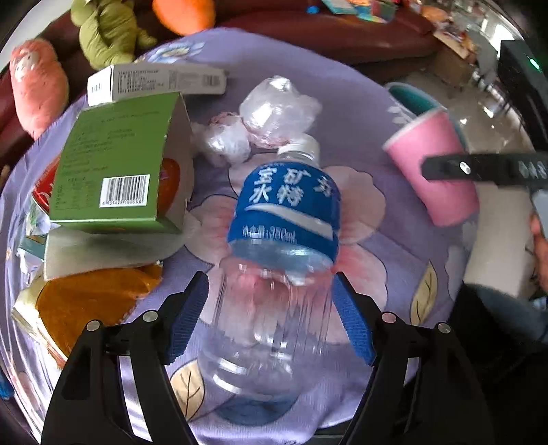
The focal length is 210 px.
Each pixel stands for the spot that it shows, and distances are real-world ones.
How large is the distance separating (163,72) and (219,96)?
91 mm

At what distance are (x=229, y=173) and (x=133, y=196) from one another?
0.09m

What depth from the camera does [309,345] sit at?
0.13 meters

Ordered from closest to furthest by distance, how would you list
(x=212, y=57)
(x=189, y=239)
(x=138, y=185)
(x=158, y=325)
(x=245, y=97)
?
(x=158, y=325) < (x=138, y=185) < (x=189, y=239) < (x=245, y=97) < (x=212, y=57)

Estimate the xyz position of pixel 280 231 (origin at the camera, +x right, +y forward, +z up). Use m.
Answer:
(0.006, 0.104, -0.004)

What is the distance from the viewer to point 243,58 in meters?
0.27

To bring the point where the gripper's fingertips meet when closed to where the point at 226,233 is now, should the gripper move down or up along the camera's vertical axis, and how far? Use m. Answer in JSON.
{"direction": "up", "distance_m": 0.027}

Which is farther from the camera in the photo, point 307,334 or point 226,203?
point 226,203

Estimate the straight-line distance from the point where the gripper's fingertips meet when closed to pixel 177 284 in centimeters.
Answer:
7.2

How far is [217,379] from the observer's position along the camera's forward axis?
11.6 centimetres

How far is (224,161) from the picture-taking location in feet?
0.54

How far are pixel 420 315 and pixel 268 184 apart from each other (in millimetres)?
161

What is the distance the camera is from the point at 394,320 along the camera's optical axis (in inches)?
2.74

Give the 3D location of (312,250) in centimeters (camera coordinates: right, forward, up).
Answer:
(2.3, 10.6, -1.4)

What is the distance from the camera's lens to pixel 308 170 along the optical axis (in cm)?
11.5

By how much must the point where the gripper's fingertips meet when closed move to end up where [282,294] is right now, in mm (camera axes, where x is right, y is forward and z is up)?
(10, 10, -15)

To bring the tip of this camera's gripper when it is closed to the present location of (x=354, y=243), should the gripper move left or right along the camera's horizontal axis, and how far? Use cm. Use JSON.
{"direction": "right", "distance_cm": 6.9}

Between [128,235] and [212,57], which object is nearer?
[128,235]

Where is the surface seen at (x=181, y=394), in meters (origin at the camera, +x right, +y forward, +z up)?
(-0.064, 0.107, -0.127)

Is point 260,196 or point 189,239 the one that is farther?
point 189,239

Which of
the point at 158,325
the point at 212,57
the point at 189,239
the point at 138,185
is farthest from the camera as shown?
the point at 212,57

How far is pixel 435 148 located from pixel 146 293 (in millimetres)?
233

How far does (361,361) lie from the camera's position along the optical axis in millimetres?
118

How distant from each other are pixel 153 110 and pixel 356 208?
177mm

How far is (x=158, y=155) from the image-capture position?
11.0cm

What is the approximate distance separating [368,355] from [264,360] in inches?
3.35

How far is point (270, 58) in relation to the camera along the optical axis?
26.7 centimetres
